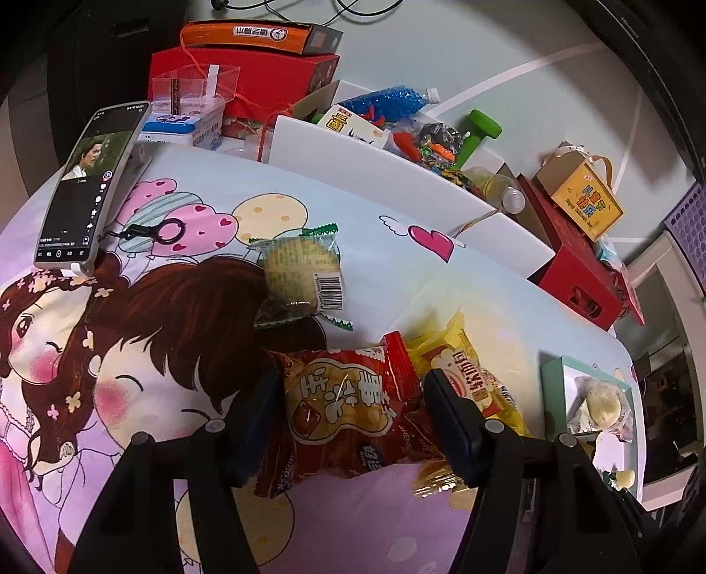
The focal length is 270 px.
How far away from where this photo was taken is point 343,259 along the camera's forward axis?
20.7cm

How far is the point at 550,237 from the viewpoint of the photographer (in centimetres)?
36.7

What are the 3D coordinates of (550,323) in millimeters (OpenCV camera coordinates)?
(255, 25, 280)

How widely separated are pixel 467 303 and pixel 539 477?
0.190m

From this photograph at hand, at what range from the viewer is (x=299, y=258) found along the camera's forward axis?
169 mm

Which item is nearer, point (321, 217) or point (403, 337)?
point (403, 337)

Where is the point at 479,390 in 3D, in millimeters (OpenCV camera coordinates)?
(63, 42, 119)

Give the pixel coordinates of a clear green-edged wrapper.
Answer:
[300, 274]

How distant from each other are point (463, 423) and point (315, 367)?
0.192 feet

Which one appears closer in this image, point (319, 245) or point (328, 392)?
point (328, 392)

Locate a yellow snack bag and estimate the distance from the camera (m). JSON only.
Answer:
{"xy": [468, 375], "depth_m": 0.123}

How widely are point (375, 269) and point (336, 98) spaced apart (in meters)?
0.463

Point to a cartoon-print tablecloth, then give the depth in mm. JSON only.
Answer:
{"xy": [185, 309], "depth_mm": 143}

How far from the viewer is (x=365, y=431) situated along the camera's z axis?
0.093 m

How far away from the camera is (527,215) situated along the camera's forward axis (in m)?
0.386

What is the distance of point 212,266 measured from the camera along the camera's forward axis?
16.4 cm

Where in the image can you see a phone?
(88,186)

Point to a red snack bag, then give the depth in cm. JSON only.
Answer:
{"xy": [349, 406], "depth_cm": 9.5}

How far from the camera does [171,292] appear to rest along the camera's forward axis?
0.472ft

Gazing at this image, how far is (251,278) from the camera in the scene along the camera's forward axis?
0.171 metres

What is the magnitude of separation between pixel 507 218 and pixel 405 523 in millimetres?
334

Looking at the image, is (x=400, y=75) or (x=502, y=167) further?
(x=502, y=167)
